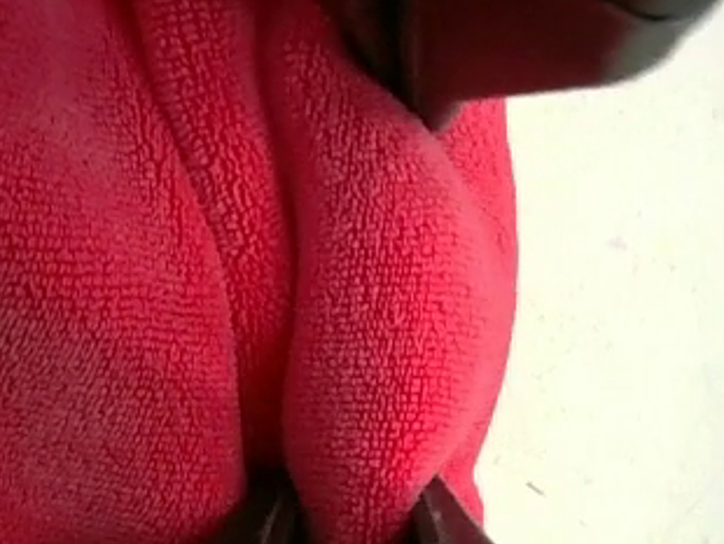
(1) how about the point at (216, 225), is it farther than 0.28 metres from the camera
Solution: no
(2) how far away is the point at (330, 470) from the camera in this shot
Round it.
Solution: Approximately 0.12 metres.
(3) Estimate how far from the lens the point at (124, 59) is. Round it.
Solution: Maybe 0.12 metres.
(4) Which is nearer to us in this shot, the point at (400, 31) or the point at (615, 106)?
Solution: the point at (400, 31)
(5) I'd like the distance from the camera to the point at (517, 353). Round it.
Solution: Its depth is about 0.23 metres.
(6) How far off is the point at (365, 328) from whoever took this picture? Round it.
Solution: I'd estimate 0.12 metres.
(7) Measure the straight-line distance from the point at (400, 31) to the point at (365, 328). Round it.
Solution: About 0.04 metres.
